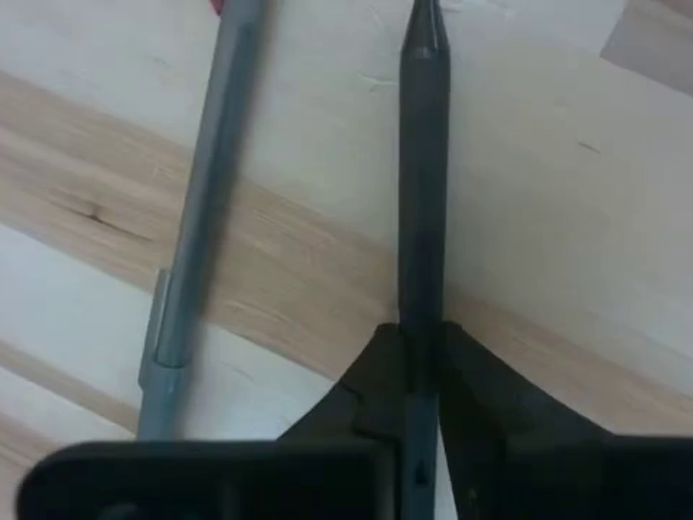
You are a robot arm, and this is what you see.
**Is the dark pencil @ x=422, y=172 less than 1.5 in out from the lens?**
no

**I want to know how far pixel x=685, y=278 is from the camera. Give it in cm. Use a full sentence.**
From the lens, pixel x=685, y=278 is about 8.6 cm away.

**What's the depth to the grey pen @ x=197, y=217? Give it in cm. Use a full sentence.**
From the lens, the grey pen @ x=197, y=217 is about 9.6 cm away.

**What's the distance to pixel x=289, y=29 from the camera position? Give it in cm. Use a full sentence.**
In this image, the depth of pixel x=289, y=29 is roughly 8.6 cm.

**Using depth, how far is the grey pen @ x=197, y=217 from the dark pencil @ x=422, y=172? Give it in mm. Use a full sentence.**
distance from the grey pen @ x=197, y=217 to the dark pencil @ x=422, y=172 is roughly 45 mm

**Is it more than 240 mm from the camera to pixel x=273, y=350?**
no

